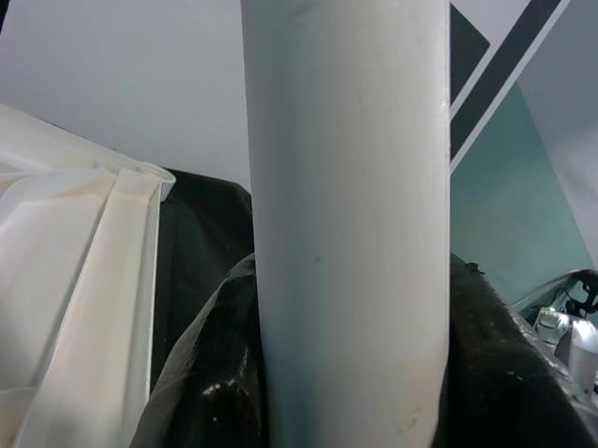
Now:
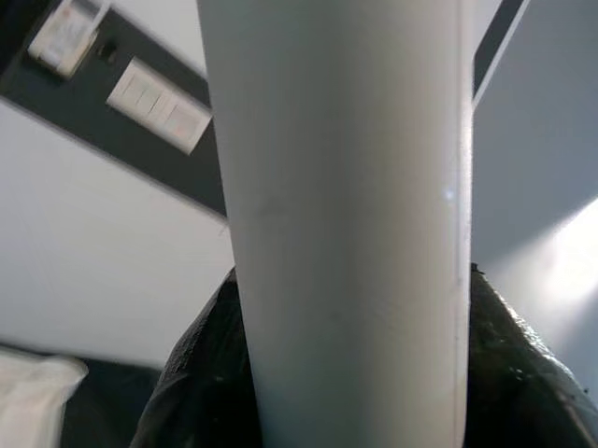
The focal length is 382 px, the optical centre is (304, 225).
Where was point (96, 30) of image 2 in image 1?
out of view
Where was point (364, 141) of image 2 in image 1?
out of view
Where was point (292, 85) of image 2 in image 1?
out of view
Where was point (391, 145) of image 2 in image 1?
out of view
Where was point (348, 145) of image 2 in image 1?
out of view
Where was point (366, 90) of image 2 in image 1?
out of view
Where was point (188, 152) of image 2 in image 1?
out of view
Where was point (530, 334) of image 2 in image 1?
on the gripper
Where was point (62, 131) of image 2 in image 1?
out of view
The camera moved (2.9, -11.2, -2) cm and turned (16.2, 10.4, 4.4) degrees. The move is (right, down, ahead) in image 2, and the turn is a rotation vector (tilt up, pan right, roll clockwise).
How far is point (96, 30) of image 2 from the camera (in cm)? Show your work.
Match in image 1: out of view, so can't triangulate
Depth by eye ≈ 55.5 cm
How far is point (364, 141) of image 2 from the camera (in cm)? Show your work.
Match in image 1: out of view, so can't triangulate
Depth by eye ≈ 6.2 cm
